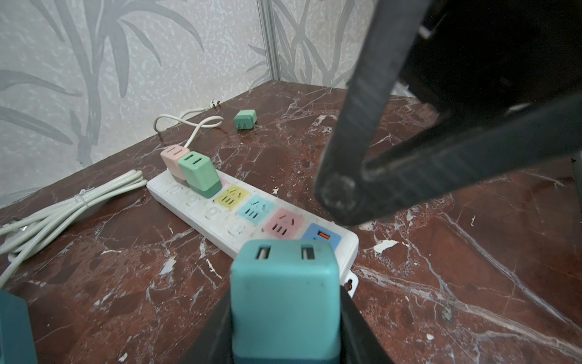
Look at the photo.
Could you figure out which of the teal plug at 285,302 and the white power strip at 202,214 is farther away? Tell me briefly.
=> The white power strip is farther.
Which sits further from the lens, the spot at pixel 90,221 or the spot at pixel 450,236? Tell me briefly.
=> It's the spot at pixel 90,221.
How far away does the spot at pixel 227,320 sit from the point where this was shot? Tell me briefly.
=> Estimated at 7.3 centimeters.
which is nearer, the spot at pixel 237,338 or the spot at pixel 115,129
Tell me briefly.
=> I'd say the spot at pixel 237,338.
Quick one: depth of the spot at pixel 171,166? Tell me briefly.
=> That's 27.7 centimeters.
Tell me the distance between the camera and the spot at pixel 476,285. Tell me briefly.
=> About 18.2 centimeters.
